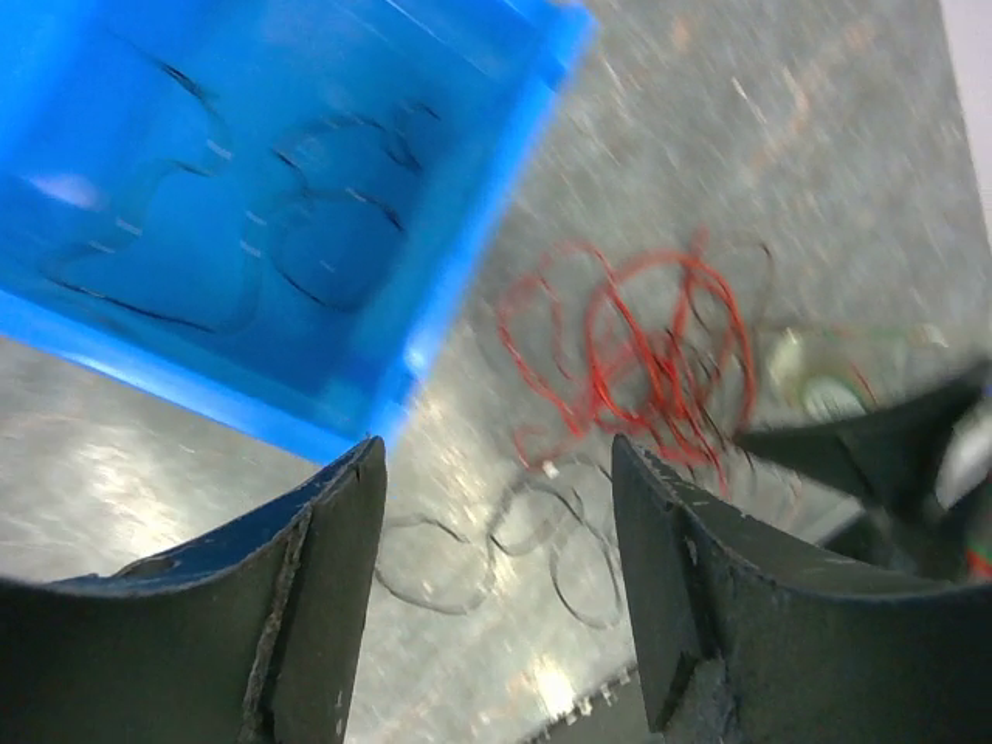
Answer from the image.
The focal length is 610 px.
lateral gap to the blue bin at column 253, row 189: left 12 cm
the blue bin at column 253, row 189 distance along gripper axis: 18 cm
